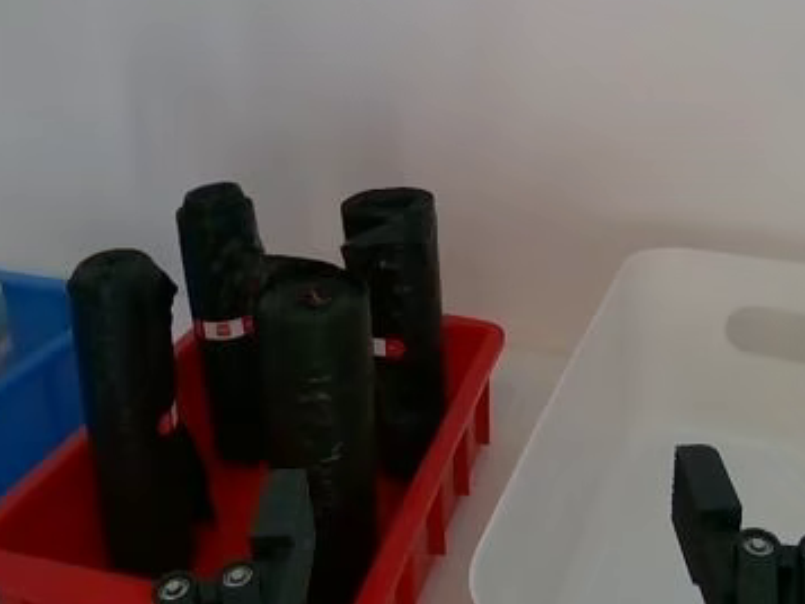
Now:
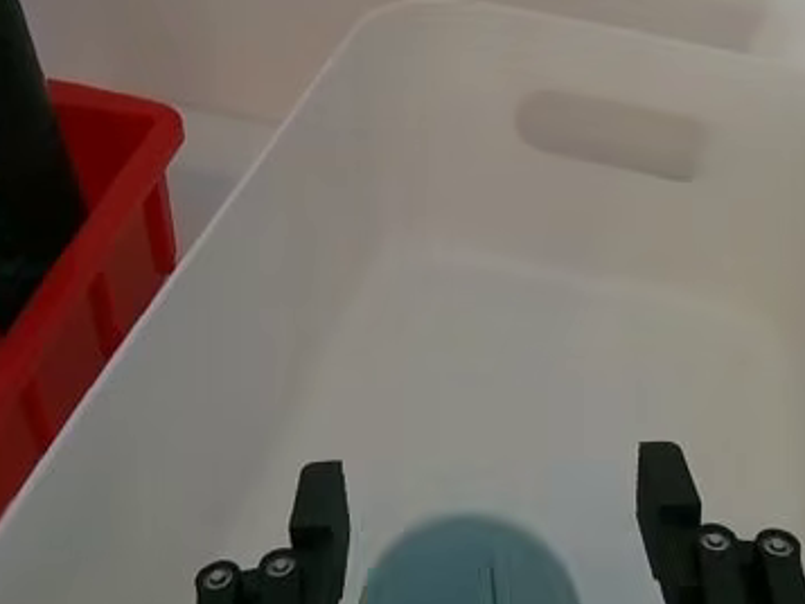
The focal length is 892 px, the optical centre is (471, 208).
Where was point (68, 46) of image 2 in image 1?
hidden
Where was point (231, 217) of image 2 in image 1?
[578, 363]
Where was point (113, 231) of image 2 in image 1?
[478, 393]
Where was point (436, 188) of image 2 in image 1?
[672, 383]
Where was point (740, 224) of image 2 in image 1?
out of view
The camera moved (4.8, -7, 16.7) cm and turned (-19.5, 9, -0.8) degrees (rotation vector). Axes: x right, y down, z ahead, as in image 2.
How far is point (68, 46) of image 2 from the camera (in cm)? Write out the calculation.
Same point in image 1: hidden, so can't triangulate
Depth by eye ~ 45.3 cm
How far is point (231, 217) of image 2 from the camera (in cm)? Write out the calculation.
Same point in image 1: (578, 363)
Lens distortion: small
Corrected for the turn = (578, 363) rotated by (19.5, -9, 0.8) degrees = (436, 56)
Shift in x = 436 - 231 = 205 px
Pixels from centre = 436 - 471 = -35 px
Depth = (focal length * move right - pixels from centre * move ahead) / shift = (892 * 4.8 - (-35) * 16.7) / 205 = (4281.6 - (-584.5)) / 205 = 4866.1 / 205 = 23.7 cm
